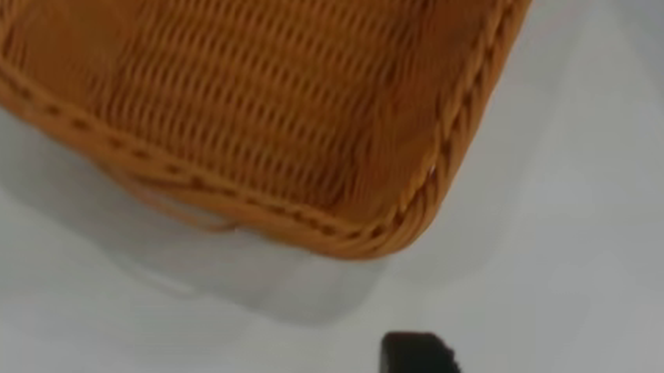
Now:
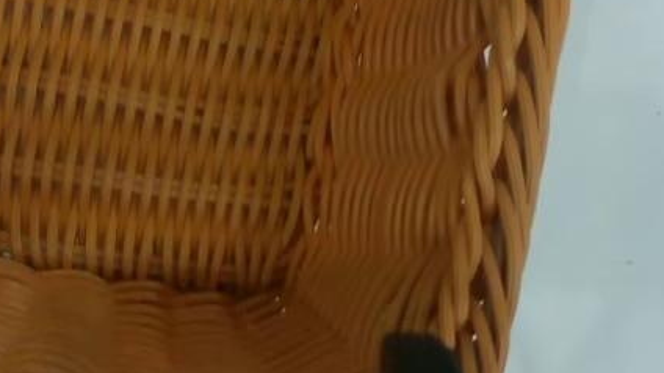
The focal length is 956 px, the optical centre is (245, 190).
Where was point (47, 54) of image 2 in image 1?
[213, 65]
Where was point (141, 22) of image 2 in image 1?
[271, 60]
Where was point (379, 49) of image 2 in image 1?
[407, 93]
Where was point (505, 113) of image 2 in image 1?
[463, 94]
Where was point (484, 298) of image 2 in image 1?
[434, 176]
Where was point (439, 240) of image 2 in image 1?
[417, 154]
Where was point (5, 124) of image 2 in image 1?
[180, 96]
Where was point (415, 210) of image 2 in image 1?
[408, 151]
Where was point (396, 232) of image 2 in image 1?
[396, 169]
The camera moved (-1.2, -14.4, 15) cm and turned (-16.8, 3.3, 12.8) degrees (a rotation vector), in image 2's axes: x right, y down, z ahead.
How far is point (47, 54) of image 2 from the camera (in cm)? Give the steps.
Match in image 1: (213, 65)
Lens distortion: small
Without the rotation = (213, 65) rotated by (16.8, -3.3, -12.8) degrees = (90, -221)
Parallax in y = -221 - 54 = -275 px
Pixels from centre = -221 - 190 = -411 px
Depth = (focal length × move down - pixels from centre × move ahead) / parallax = (956 × (-14.4) - (-411) × 15) / (-275) = (-13766.4 - (-6165)) / (-275) = -7601.4 / (-275) = 27.6 cm
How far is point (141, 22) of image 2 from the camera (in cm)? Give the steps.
Match in image 1: (271, 60)
Lens distortion: small
Without the rotation = (271, 60) rotated by (16.8, -3.3, -12.8) degrees = (150, -241)
Parallax in y = -241 - 22 = -263 px
Pixels from centre = -241 - 190 = -431 px
Depth = (focal length × move down - pixels from centre × move ahead) / parallax = (956 × (-14.4) - (-431) × 15) / (-263) = (-13766.4 - (-6465)) / (-263) = -7301.4 / (-263) = 27.8 cm
